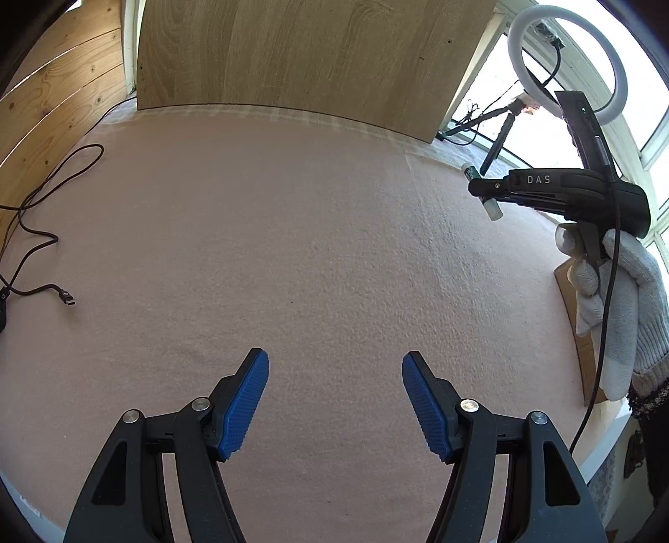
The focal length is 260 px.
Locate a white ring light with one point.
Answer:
[618, 54]

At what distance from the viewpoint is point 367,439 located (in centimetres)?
17.4

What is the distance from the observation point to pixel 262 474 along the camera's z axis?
0.466 feet

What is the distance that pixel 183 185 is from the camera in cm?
24.4

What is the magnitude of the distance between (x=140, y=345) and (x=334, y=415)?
0.541 ft

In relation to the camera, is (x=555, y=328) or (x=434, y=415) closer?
(x=434, y=415)

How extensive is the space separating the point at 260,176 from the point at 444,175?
0.305 m

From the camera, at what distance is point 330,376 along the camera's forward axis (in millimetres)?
192

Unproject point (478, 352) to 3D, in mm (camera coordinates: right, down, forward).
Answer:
(153, 74, 239)

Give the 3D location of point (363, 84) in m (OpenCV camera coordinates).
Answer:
(0.050, -0.351, 0.353)

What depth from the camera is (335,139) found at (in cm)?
35.7

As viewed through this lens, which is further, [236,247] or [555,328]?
[555,328]

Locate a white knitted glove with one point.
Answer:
(615, 300)

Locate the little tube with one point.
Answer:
[493, 209]

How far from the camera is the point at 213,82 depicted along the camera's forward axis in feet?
1.025

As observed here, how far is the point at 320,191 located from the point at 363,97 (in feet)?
0.830

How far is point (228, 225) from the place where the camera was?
0.768 feet

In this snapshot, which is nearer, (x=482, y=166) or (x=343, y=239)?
(x=343, y=239)

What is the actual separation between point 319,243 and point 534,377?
1.036 feet

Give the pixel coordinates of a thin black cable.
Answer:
(42, 192)

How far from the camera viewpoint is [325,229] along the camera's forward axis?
0.856 feet
